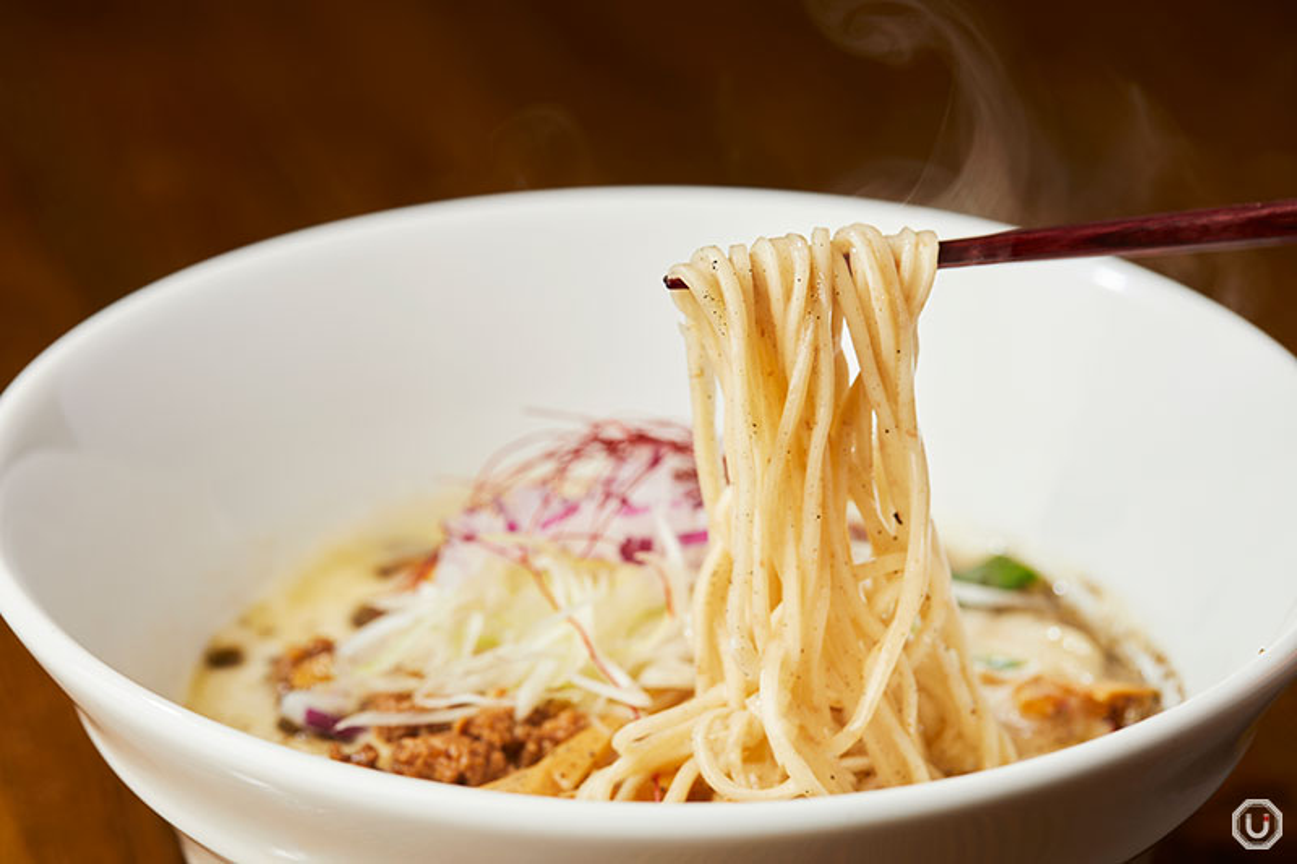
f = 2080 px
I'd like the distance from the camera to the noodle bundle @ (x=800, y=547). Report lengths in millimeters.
approx. 368 millimeters

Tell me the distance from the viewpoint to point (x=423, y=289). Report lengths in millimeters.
approx. 502 millimeters

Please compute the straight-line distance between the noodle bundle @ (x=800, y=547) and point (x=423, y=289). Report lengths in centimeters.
approx. 16.6 centimeters

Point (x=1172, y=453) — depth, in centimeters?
approx. 43.3 centimeters

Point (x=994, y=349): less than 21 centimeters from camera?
no

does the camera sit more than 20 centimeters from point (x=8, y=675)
yes

